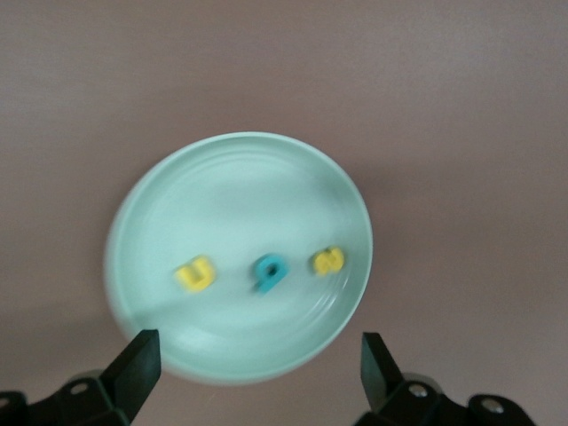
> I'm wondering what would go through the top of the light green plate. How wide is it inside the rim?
192 mm
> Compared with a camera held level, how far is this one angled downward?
71 degrees
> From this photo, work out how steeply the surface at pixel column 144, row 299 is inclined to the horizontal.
48 degrees
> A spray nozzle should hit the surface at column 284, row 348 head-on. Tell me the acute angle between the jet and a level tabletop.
59 degrees
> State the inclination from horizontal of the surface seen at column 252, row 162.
19 degrees
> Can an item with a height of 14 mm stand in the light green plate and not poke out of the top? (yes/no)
yes
